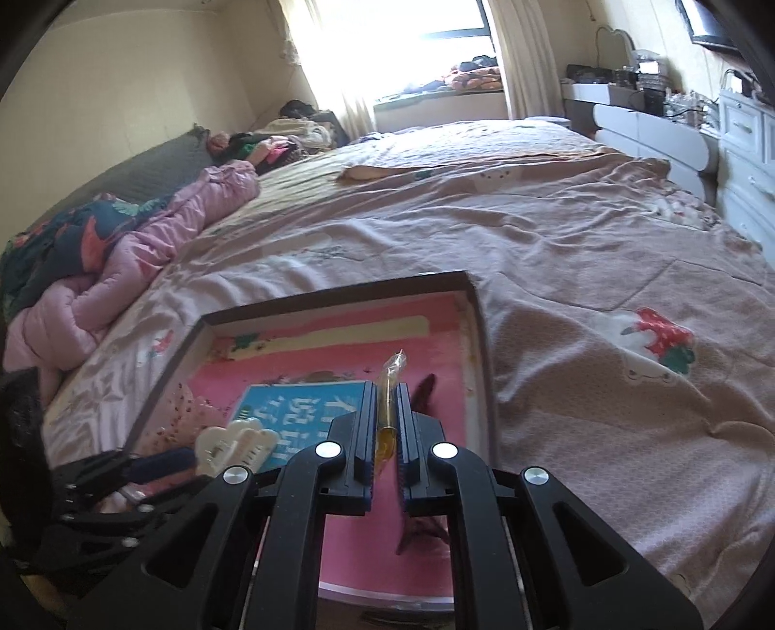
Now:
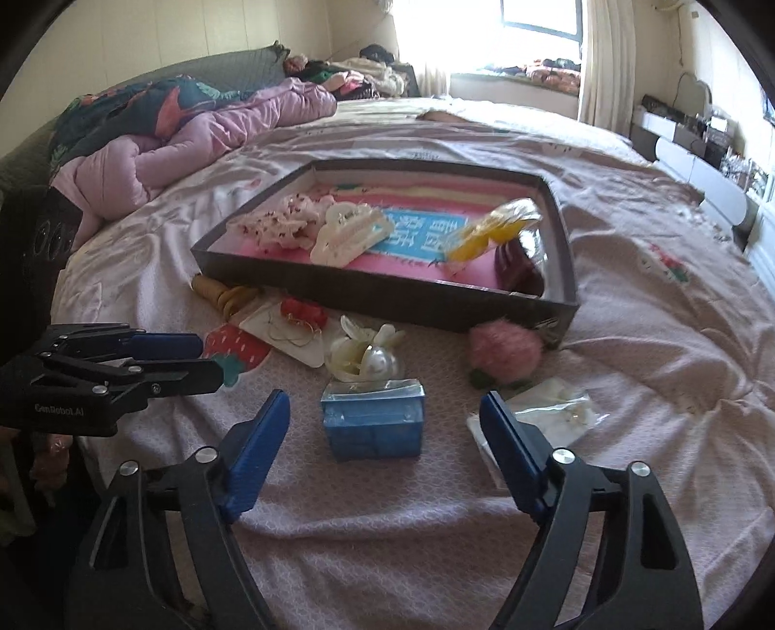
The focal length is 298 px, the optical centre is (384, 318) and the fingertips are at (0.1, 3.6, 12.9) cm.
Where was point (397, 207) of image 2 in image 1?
[289, 380]
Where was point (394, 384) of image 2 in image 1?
out of view
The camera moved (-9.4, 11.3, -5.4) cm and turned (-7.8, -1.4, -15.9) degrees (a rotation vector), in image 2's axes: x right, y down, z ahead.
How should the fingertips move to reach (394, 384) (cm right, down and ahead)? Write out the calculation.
Same point in image 1: out of view, so can't triangulate
Depth by eye ≈ 12.8 cm
Right of the camera = (x - centre x) × depth / focal length = (394 - 384) × 12.8 / 298 = 0.4 cm
Down from the camera = (y - centre y) × depth / focal length = (384 - 318) × 12.8 / 298 = 2.8 cm
Offset = (right, down, depth) - fingertips = (0.4, 2.8, 12.8) - (0.1, 3.6, 12.9) = (0.3, -0.8, -0.1) cm
Is that point where the fingertips would close? yes
